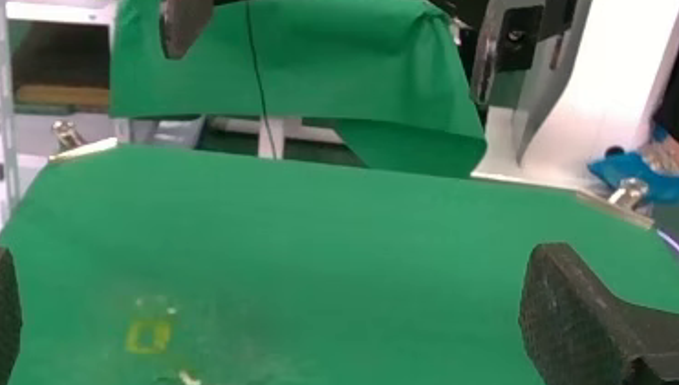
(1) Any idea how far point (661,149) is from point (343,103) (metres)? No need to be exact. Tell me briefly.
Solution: That's roughly 1.1 m.
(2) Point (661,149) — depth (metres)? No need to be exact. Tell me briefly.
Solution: It's 2.2 m away.
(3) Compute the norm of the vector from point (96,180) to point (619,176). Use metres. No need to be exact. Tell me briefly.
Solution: About 1.7 m, straight-line.
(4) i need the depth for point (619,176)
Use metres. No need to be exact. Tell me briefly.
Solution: Close to 2.2 m.
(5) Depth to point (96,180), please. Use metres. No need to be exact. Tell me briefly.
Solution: Depth: 0.8 m.
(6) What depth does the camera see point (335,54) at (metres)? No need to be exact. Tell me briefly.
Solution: Point (335,54) sits about 1.4 m away.
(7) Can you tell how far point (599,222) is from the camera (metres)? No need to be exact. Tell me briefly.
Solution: 0.8 m, roughly.
